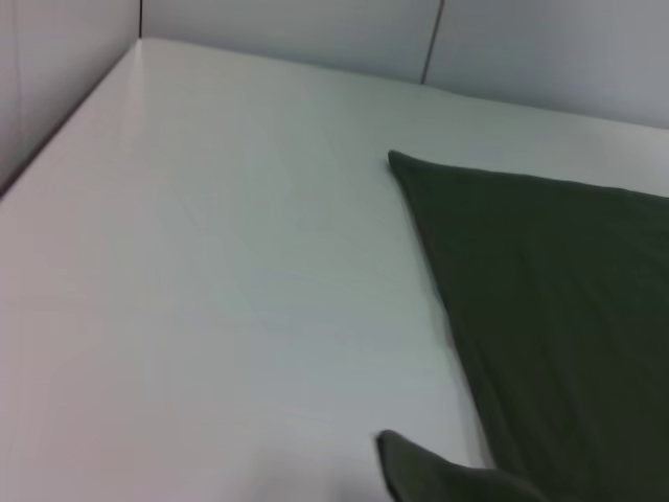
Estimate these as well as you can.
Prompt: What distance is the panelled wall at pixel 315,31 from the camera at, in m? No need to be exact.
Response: Around 0.84m.

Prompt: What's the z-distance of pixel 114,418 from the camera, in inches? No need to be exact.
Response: About 11in.

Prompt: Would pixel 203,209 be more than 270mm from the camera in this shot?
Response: Yes

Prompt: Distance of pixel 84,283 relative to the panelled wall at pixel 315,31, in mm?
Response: It's about 581mm.

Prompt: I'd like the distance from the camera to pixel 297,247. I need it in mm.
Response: 435mm or so.

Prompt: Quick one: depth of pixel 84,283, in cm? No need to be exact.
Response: Around 36cm.

